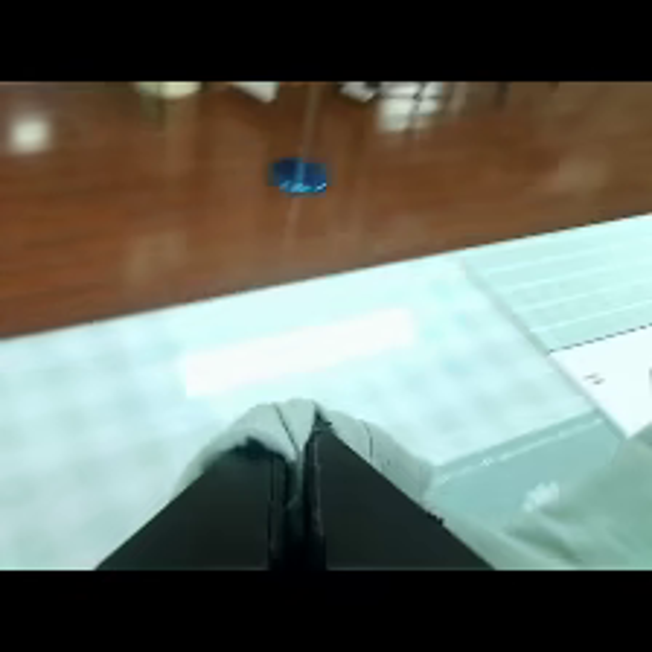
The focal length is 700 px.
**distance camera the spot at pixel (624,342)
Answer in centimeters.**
116.8 centimeters

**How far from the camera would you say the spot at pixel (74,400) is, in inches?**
34.7 inches

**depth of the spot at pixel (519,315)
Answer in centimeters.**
116.7 centimeters

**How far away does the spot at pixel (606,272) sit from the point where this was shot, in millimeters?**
1306 millimeters

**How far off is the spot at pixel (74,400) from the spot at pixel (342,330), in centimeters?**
40.1 centimeters

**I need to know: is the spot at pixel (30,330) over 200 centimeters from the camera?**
no

